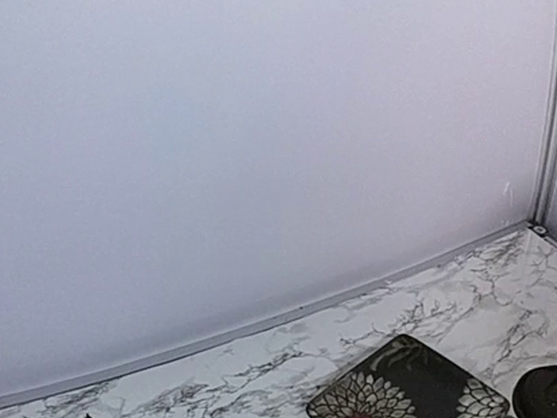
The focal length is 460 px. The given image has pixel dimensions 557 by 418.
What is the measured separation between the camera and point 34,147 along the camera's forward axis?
0.481m

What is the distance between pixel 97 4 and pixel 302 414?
1.793 ft

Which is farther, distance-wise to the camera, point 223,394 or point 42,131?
point 223,394

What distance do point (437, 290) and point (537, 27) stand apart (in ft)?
1.604

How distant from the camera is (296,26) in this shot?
531 millimetres

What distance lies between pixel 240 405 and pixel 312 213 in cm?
28.7

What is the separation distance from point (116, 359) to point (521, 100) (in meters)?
0.805

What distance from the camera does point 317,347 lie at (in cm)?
63.9

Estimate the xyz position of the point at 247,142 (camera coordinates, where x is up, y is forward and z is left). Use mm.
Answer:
(85, 576, 40)

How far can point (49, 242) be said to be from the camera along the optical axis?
535 millimetres

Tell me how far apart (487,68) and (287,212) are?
0.398 metres

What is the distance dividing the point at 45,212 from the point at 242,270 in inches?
11.39

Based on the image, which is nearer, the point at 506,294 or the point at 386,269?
the point at 506,294

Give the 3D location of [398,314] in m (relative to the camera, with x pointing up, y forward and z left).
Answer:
(-0.163, 0.675, -0.185)

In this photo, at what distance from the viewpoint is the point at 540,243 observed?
77.5cm

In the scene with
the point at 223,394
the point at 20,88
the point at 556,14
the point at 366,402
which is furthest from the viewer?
the point at 556,14

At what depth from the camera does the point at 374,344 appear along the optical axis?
630 millimetres

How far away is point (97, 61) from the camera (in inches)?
18.41

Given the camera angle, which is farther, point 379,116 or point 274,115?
point 379,116

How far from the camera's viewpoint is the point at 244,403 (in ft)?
1.850

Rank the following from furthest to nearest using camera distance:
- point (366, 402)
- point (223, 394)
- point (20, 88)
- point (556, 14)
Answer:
point (556, 14)
point (223, 394)
point (366, 402)
point (20, 88)

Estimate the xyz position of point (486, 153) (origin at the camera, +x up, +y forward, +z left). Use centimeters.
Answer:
(9.9, 73.6, -36.2)

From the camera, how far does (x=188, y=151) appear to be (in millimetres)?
554
